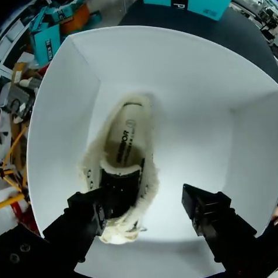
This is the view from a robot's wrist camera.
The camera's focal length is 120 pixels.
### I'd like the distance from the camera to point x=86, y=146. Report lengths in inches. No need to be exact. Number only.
9

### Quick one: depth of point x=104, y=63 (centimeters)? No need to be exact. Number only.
15

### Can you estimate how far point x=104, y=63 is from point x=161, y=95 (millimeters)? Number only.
117

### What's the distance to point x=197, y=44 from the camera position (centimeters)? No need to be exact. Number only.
9

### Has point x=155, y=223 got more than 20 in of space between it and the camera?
no

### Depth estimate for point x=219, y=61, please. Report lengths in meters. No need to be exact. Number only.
0.10

